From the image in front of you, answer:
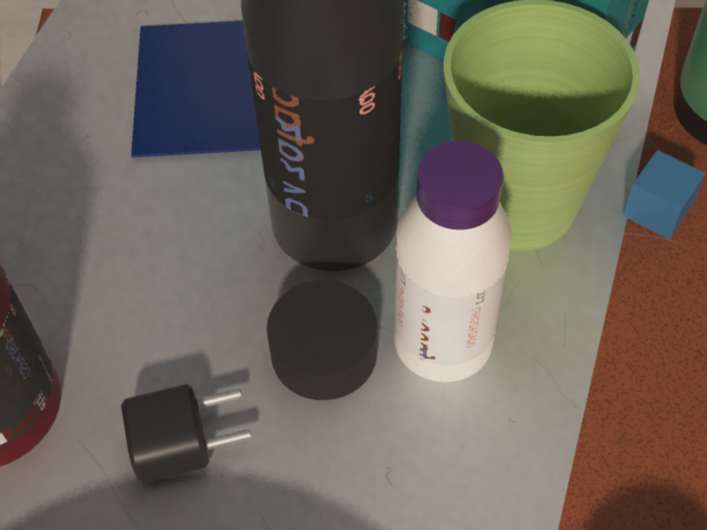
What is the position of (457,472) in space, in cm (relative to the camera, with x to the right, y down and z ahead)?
(4.2, 8.4, 43.8)

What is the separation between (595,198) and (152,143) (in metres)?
0.22

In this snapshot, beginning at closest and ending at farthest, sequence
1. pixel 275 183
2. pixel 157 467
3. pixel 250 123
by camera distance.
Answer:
pixel 157 467 → pixel 275 183 → pixel 250 123

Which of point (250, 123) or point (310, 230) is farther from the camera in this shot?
point (250, 123)

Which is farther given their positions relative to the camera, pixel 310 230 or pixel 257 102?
pixel 310 230

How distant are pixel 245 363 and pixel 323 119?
121 millimetres

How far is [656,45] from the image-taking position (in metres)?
0.57

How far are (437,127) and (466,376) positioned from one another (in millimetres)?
141

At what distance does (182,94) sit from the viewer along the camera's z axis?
55.3 centimetres

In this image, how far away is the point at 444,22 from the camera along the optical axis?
0.54 metres

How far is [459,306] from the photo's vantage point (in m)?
0.41

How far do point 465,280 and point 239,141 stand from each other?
184mm

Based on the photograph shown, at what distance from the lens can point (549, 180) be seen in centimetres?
44.2

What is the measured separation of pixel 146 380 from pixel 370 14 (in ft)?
0.62

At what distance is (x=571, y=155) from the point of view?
1.401 ft

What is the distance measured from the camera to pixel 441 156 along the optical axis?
381 millimetres

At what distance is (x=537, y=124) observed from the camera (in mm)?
506

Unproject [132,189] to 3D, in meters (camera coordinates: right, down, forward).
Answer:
(-0.107, -0.037, 0.522)

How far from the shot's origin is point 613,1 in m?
0.47

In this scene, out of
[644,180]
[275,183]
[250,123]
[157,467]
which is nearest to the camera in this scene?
[157,467]

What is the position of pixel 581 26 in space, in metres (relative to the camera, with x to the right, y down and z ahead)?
(0.097, -0.101, 0.458)

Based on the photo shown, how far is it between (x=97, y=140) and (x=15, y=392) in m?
0.17
